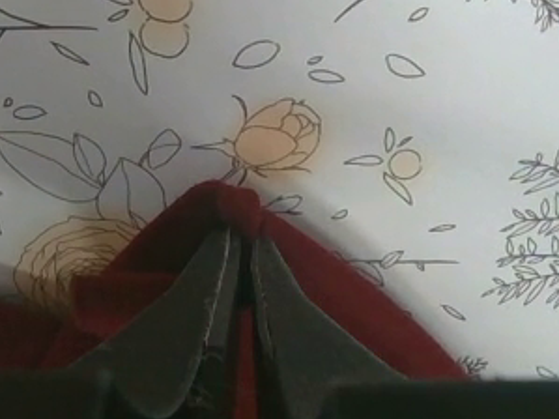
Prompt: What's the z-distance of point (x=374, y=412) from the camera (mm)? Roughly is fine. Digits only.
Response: 33

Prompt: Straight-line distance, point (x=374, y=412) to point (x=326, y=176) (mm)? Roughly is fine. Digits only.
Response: 131

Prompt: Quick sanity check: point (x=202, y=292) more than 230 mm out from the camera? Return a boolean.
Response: False

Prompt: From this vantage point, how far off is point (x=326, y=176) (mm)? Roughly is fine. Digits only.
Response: 163

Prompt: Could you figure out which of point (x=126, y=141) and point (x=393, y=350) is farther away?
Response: point (x=393, y=350)

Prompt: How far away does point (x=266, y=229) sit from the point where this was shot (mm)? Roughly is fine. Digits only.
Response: 165

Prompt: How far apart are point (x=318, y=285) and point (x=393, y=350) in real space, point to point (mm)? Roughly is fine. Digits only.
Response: 26

